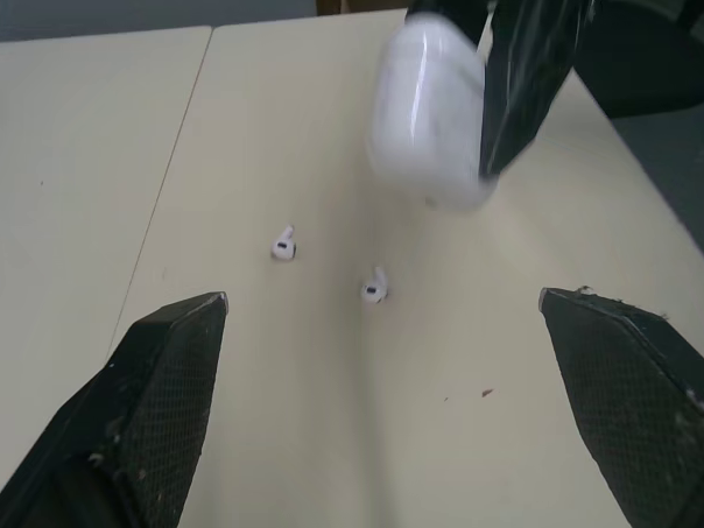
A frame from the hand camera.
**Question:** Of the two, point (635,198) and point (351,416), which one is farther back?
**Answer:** Point (635,198)

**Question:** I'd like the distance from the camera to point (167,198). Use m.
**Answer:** Roughly 0.368m

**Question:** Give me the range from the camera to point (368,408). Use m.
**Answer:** Roughly 0.250m

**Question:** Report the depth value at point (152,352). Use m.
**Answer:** Roughly 0.068m

